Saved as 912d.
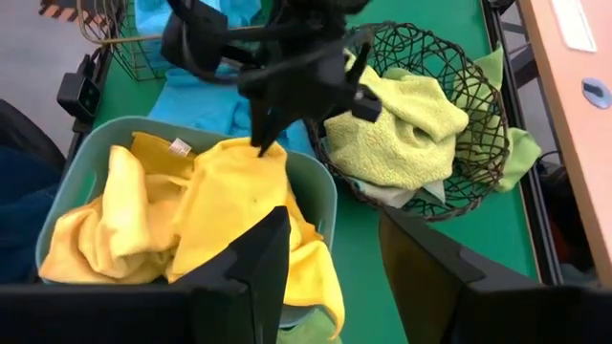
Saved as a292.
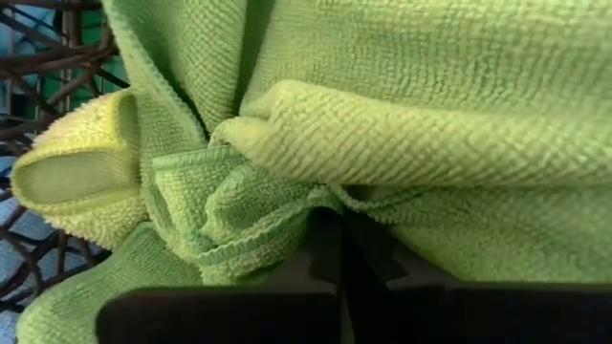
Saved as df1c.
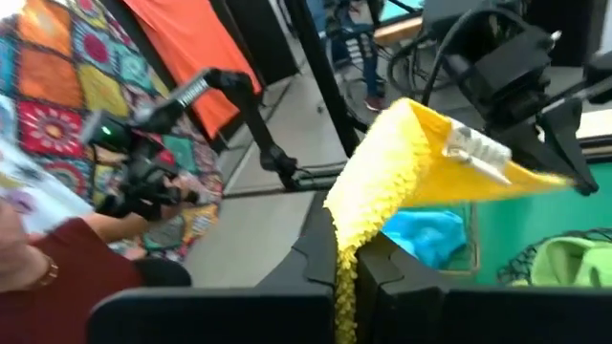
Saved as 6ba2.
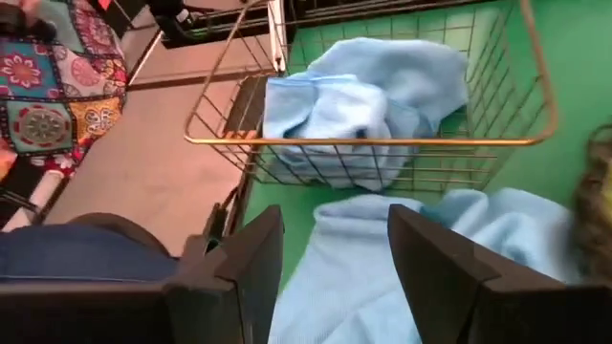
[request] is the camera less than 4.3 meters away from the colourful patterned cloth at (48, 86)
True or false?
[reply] True.
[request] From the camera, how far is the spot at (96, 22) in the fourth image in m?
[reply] Approximately 2.267 meters.
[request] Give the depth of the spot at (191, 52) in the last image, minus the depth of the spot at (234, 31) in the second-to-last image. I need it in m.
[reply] -1.342 meters.
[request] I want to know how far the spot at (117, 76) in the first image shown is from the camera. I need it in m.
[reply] Approximately 0.472 meters.
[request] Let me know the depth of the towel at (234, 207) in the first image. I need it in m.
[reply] Approximately 0.289 meters.
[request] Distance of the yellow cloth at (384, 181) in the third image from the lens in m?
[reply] Approximately 0.087 meters.
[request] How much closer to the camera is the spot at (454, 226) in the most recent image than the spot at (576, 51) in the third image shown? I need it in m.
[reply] 2.015 meters.
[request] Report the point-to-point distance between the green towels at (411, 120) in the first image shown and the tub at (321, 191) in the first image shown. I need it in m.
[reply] Approximately 0.150 meters.
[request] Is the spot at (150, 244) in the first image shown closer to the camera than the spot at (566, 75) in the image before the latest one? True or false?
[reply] True.
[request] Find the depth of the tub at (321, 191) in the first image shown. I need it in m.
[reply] Approximately 0.381 meters.
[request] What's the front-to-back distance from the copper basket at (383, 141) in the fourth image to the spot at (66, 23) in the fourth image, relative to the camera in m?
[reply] Approximately 1.792 meters.
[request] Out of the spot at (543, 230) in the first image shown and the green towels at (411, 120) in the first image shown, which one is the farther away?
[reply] The spot at (543, 230) in the first image shown.
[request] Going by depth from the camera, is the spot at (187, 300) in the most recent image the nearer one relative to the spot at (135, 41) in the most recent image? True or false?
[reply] True.
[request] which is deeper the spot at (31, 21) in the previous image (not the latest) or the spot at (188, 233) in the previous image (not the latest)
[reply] The spot at (188, 233) in the previous image (not the latest).
